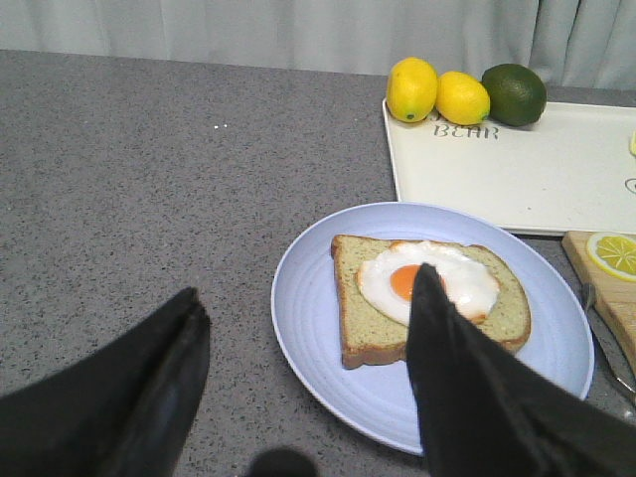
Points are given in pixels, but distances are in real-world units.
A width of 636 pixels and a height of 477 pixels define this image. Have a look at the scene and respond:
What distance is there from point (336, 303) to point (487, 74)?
39.2cm

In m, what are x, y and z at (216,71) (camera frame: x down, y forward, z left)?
(-0.208, 0.699, 0.147)

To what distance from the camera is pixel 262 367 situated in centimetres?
33.8

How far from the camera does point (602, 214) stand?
48.9 centimetres

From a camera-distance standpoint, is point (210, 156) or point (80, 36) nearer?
point (210, 156)

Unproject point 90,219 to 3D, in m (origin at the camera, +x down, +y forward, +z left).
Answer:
(0.002, 0.443, 0.206)

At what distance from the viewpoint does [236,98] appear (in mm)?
640

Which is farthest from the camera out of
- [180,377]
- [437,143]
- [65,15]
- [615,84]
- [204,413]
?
[615,84]

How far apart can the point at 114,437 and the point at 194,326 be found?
32 mm

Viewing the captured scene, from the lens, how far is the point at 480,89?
58.6cm

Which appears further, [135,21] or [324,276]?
[135,21]

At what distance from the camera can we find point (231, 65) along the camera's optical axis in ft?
2.352

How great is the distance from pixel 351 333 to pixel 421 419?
0.233 m

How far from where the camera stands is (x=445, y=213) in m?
0.435

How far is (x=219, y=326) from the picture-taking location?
0.361 metres

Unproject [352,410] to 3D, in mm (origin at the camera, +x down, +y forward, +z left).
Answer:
(122, 307, -21)

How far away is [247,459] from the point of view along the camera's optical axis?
28.9 centimetres

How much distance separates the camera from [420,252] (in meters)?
0.388

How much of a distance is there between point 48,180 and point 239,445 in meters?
0.336

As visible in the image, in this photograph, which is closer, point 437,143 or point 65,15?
point 437,143

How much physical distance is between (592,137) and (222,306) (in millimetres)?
504

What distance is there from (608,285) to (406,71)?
1.068 ft

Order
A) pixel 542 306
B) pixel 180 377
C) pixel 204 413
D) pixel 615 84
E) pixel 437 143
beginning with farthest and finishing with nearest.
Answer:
pixel 615 84, pixel 437 143, pixel 542 306, pixel 204 413, pixel 180 377
